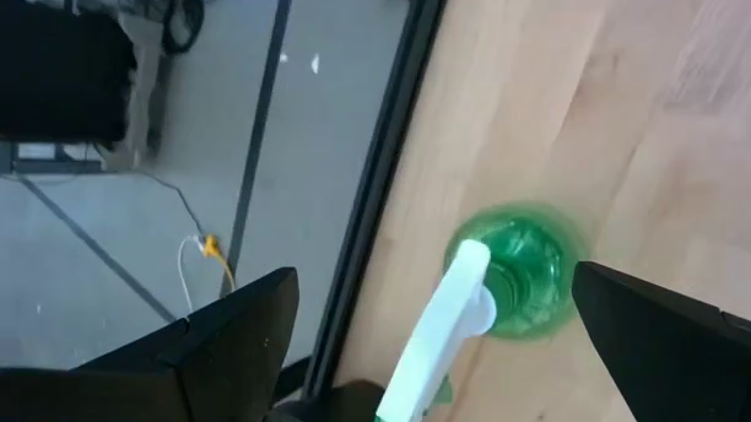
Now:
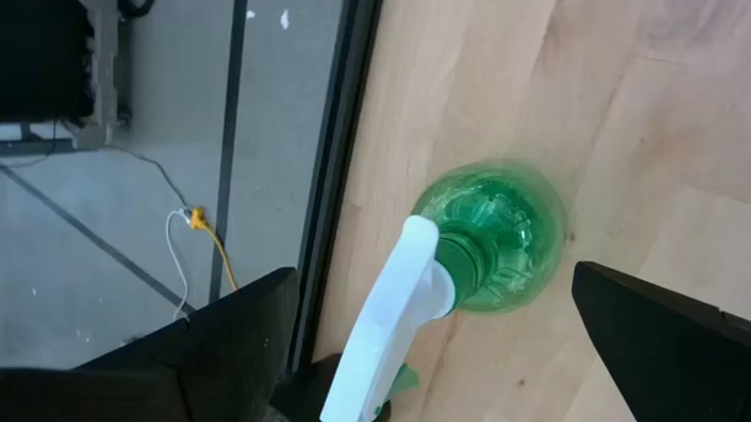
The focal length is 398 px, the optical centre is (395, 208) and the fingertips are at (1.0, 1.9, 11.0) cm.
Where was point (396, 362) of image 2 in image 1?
[443, 370]
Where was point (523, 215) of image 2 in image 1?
[552, 251]
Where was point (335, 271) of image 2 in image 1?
[364, 301]
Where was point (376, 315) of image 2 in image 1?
[429, 325]
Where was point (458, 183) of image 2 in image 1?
[490, 221]
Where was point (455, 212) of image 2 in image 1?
[491, 245]
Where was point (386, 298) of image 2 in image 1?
[439, 311]
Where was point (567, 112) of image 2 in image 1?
[592, 164]
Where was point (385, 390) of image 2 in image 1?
[432, 396]
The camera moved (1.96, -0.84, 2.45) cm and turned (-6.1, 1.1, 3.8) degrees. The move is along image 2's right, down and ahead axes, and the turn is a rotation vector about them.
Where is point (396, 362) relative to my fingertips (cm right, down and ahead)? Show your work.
Match in image 1: (443, 370)
Lens distortion: small
Without the rotation = (443, 370) rotated by (6.1, -1.1, -3.8) degrees = (443, 319)
Disparity in x = 443 - 396 = 47 px
Pixels from centre = 443 - 395 = 48 px
Depth = (focal length × move right - pixels from centre × move ahead) / disparity = (398 × 1.96 - 48 × 2.45) / 47 = (780.08 - 117.6) / 47 = 662.48 / 47 = 14.1 cm
Right of the camera = (x - centre x) × depth / focal length = (396 - 395) × 14.1 / 398 = 0.0 cm
Down from the camera = (y - centre y) × depth / focal length = (362 - 208) × 14.1 / 398 = 5.5 cm
From the fingertips = (right, down, depth) - fingertips = (0.0, 5.5, 14.1) - (1.0, 1.9, 11.0) = (-1.0, 3.6, 3.1) cm
Would the fingertips close on that exact spot? no
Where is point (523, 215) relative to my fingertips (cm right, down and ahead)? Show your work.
Match in image 1: (552, 251)
Lens distortion: small
Without the rotation = (552, 251) rotated by (6.1, -1.1, -3.8) degrees = (544, 198)
Disparity in x = 544 - 523 = 21 px
Pixels from centre = 544 - 395 = 149 px
Depth = (focal length × move right - pixels from centre × move ahead) / disparity = (398 × 1.96 - 149 × 2.45) / 21 = (780.08 - 365.05) / 21 = 415.03 / 21 = 19.8 cm
Right of the camera = (x - centre x) × depth / focal length = (523 - 395) × 19.8 / 398 = 6.4 cm
Down from the camera = (y - centre y) × depth / focal length = (215 - 208) × 19.8 / 398 = 0.3 cm
From the fingertips = (right, down, depth) - fingertips = (6.4, 0.3, 19.8) - (1.0, 1.9, 11.0) = (5.4, -1.6, 8.8) cm
Would the fingertips close on that exact spot? no
